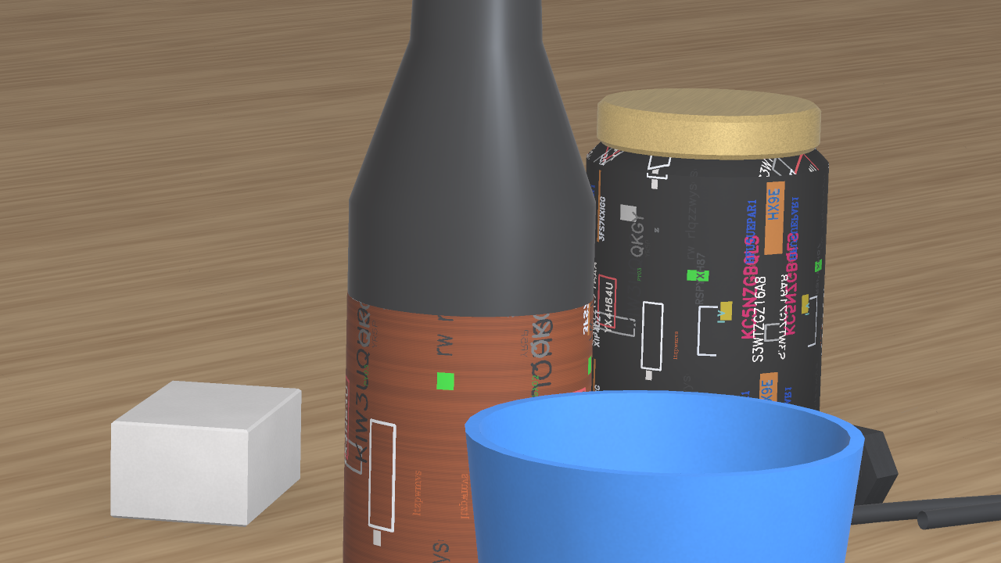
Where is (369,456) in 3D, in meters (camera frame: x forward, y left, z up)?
(0.905, 0.031, -0.042)

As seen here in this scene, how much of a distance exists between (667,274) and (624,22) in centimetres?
134.5

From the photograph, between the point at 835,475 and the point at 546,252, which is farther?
the point at 546,252

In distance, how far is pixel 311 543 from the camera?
3.737 feet

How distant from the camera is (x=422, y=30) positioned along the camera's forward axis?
2.941 ft

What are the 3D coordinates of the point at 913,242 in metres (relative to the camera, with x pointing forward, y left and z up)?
(1.714, -0.188, 0.018)

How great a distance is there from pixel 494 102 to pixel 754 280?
392 millimetres

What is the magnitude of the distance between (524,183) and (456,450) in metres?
0.065

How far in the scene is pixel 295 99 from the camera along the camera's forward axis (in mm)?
2156

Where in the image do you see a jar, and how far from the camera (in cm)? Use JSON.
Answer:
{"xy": [709, 244], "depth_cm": 126.4}

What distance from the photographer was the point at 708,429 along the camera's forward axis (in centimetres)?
83.8

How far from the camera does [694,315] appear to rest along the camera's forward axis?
1.269 m

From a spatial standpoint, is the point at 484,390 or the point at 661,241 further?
the point at 661,241

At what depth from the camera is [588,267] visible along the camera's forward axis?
0.906m

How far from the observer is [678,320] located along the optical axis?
127.0 cm

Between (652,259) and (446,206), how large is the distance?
39.1 cm

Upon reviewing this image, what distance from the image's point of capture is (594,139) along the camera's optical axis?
202.2cm

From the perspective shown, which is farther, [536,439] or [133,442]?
[133,442]
